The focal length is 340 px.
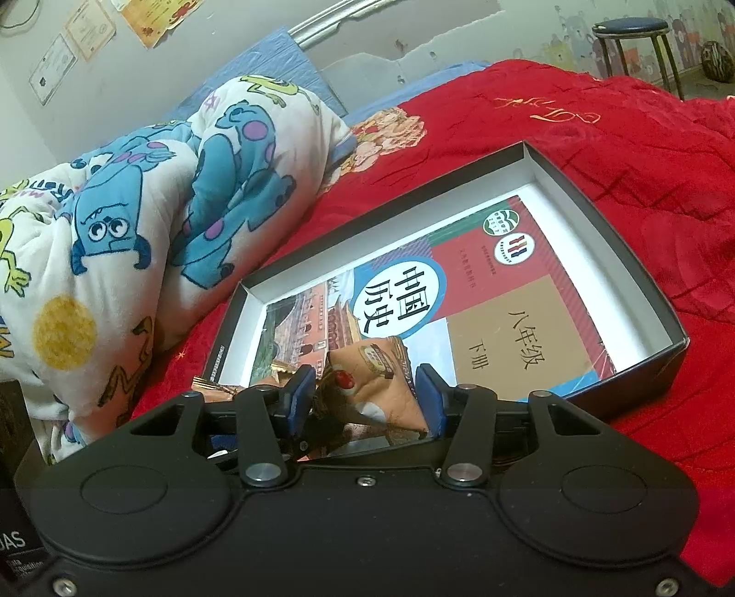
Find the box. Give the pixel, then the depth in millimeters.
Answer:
(624, 312), 147 millimeters

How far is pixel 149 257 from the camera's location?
368 millimetres

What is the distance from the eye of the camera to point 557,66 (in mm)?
978

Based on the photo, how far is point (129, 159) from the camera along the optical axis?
1.321ft

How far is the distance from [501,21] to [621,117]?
3.416 feet

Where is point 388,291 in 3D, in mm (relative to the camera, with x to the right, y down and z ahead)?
(18, 2, 271)

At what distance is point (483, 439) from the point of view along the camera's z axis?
6.6 centimetres

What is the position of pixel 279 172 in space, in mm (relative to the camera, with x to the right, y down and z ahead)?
(-115, -156, 434)

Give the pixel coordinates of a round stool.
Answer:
(630, 27)

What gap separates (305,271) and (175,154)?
0.307m

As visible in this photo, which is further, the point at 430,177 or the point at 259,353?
the point at 430,177

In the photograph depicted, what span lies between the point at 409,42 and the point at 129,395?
124.0 centimetres

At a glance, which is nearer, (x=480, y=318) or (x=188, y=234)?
(x=480, y=318)

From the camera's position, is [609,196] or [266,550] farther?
[609,196]

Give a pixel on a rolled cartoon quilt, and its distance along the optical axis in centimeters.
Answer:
(137, 206), 36.3 centimeters

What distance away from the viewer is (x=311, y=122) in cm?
50.0

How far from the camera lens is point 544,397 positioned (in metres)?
0.083

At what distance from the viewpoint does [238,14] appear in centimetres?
82.9

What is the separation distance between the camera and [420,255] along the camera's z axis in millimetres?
276

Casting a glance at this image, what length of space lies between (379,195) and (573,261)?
0.272 meters
